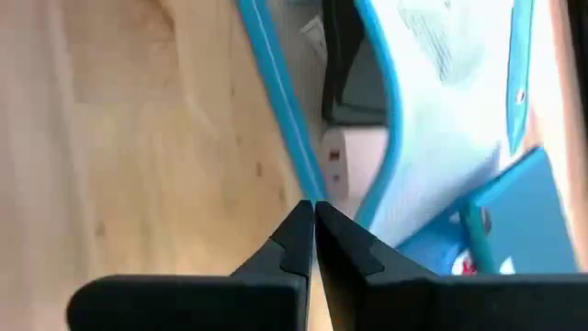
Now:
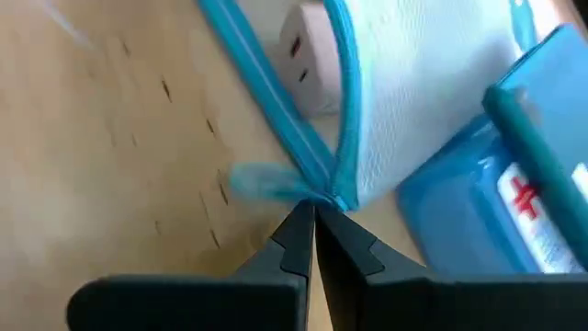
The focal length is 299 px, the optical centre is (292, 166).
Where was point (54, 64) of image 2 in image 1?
[190, 147]
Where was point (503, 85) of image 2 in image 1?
[476, 202]
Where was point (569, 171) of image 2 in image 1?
[500, 266]
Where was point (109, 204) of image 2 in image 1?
[215, 245]
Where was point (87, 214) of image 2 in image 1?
[202, 251]
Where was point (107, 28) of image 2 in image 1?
[223, 118]
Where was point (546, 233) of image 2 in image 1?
hidden
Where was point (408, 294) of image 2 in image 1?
on the gripper
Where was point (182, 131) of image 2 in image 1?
[261, 198]
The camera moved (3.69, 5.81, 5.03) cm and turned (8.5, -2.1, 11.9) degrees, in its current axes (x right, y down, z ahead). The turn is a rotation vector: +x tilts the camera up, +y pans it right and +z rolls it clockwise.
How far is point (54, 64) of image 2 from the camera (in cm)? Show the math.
In image 1: (190, 147)
Lens distortion: small
Without the rotation = (190, 147) rotated by (-8.5, 2.1, -11.9) degrees = (204, 211)
Disparity in x = 204 - 54 = 150 px
Pixels from centre = 204 - 292 = -88 px
Depth = (focal length * move right - pixels from centre * move ahead) / disparity = (299 * 3.69 - (-88) * 5.03) / 150 = (1103.31 - (-442.64)) / 150 = 1545.95 / 150 = 10.3 cm
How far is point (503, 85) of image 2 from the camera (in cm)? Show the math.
In image 1: (476, 202)
Lens distortion: small
Without the rotation = (476, 202) rotated by (-8.5, 2.1, -11.9) degrees = (504, 207)
Disparity in y = 207 - 85 = 122 px
Pixels from centre = 207 - 166 = 41 px
Depth = (focal length * move down - pixels from centre * move ahead) / disparity = (299 * 5.81 - 41 * 5.03) / 122 = (1737.19 - 206.23) / 122 = 1530.96 / 122 = 12.5 cm
